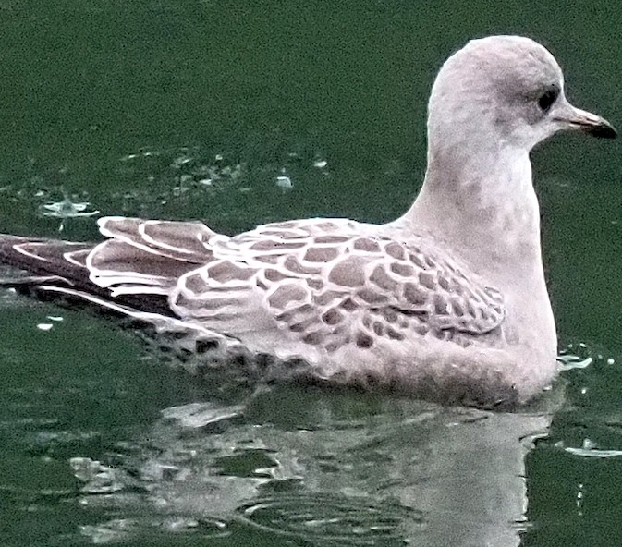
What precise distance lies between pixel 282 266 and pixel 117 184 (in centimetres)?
160

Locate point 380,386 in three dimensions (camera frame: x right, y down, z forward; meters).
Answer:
(0.19, 0.32, 7.26)

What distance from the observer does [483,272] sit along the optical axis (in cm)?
763

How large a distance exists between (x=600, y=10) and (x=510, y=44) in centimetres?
294

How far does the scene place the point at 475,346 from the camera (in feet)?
24.1

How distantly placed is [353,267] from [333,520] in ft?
3.10

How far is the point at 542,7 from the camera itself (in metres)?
10.5

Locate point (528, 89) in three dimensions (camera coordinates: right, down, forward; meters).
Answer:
(0.64, -0.55, 7.64)

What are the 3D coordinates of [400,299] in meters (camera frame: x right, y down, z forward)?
(0.25, 0.07, 7.26)

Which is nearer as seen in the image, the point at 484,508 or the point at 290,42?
the point at 484,508

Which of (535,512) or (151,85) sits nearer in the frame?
(535,512)

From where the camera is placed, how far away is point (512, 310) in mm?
7484

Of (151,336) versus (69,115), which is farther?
(69,115)

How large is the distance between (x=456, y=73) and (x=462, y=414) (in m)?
1.03

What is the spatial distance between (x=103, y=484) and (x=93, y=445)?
0.82 ft

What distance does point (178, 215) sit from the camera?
8.55 m

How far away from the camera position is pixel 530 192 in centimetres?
778

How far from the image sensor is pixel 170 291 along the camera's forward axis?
7239 mm

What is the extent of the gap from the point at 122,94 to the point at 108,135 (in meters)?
0.38

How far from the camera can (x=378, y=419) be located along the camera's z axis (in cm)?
723

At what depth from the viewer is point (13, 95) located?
9.45 meters
